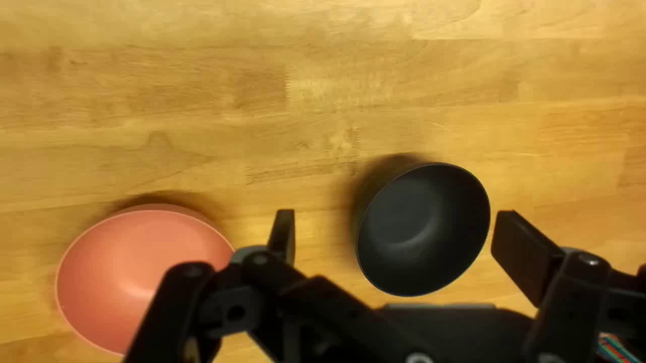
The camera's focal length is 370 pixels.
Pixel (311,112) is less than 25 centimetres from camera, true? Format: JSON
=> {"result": false}
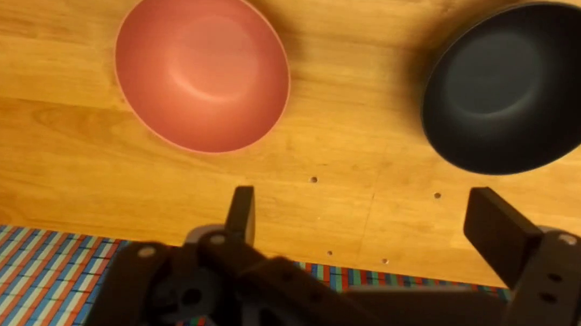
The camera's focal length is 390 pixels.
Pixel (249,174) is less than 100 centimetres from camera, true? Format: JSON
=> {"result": true}
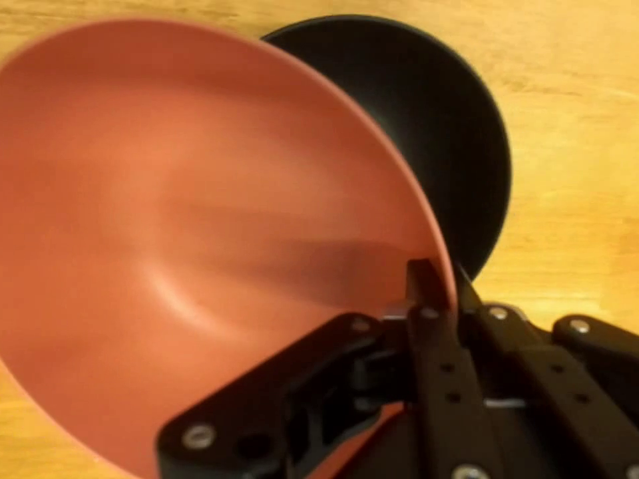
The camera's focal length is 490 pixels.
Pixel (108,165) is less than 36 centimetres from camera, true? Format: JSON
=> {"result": true}
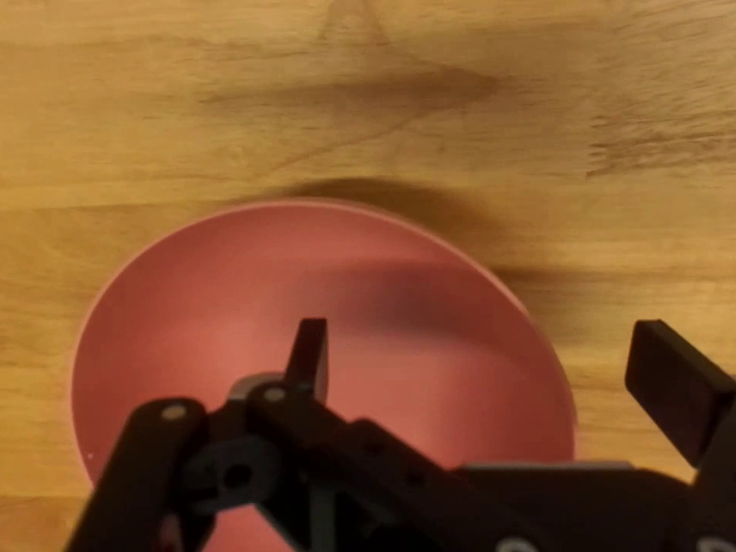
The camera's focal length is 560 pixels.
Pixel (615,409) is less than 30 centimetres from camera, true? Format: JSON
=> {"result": true}
